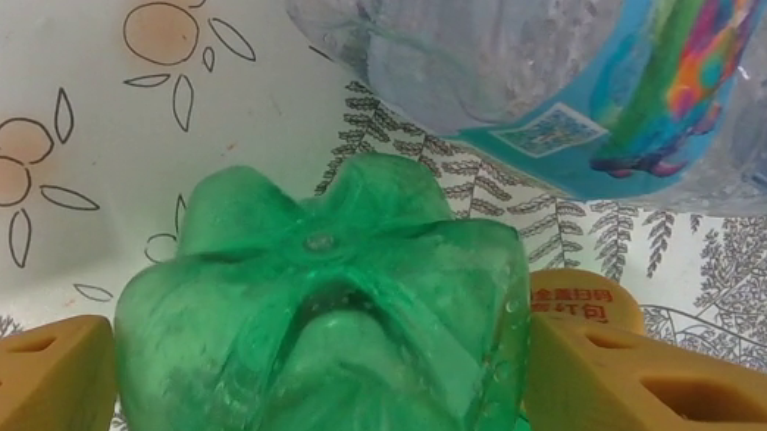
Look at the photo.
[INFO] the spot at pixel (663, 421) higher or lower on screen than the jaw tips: Lower.
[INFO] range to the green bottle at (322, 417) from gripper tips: 2.1 centimetres.
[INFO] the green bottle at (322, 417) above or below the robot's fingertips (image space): Below.
